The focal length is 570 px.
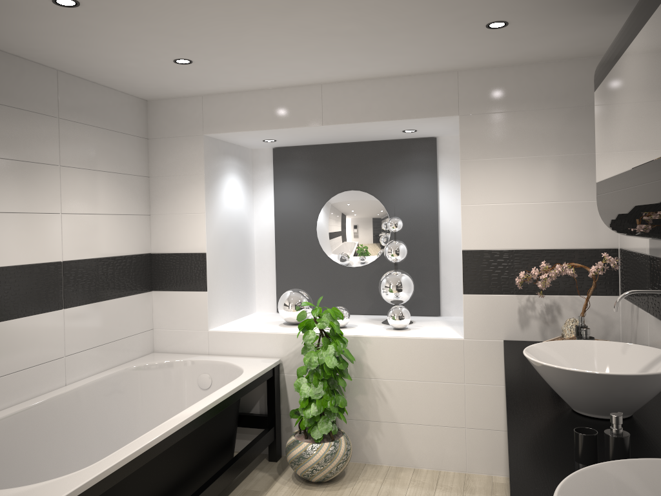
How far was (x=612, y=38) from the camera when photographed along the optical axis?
3.02 metres

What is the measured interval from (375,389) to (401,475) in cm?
54

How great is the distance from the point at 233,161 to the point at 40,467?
2.47 meters

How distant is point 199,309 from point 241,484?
122cm

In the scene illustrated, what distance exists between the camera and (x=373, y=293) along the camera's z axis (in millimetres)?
4583

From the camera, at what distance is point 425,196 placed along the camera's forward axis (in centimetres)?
446

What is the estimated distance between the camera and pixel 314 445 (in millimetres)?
3428

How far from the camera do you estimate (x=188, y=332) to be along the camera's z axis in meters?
4.13

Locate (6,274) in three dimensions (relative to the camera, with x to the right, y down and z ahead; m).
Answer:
(-1.68, 0.23, 2.97)

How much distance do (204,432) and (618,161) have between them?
7.91ft

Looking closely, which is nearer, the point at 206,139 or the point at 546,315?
the point at 546,315

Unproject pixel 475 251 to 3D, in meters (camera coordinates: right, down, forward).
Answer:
(0.90, 0.14, 3.56)

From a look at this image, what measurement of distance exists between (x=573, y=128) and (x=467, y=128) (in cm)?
61

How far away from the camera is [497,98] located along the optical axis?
351 centimetres

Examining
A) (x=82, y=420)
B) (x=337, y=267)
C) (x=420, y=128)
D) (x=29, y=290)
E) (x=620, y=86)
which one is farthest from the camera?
(x=337, y=267)

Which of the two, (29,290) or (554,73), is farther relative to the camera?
(554,73)

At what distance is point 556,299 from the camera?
135 inches

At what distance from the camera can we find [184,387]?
3.93 metres

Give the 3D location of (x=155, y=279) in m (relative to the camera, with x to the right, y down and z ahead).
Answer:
(-1.28, 0.37, 4.20)

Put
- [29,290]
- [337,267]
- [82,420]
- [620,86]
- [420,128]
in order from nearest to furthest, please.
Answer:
1. [620,86]
2. [29,290]
3. [82,420]
4. [420,128]
5. [337,267]

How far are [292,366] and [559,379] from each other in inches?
86.1

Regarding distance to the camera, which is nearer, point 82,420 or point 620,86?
point 620,86

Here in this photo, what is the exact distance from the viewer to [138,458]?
2.39 metres
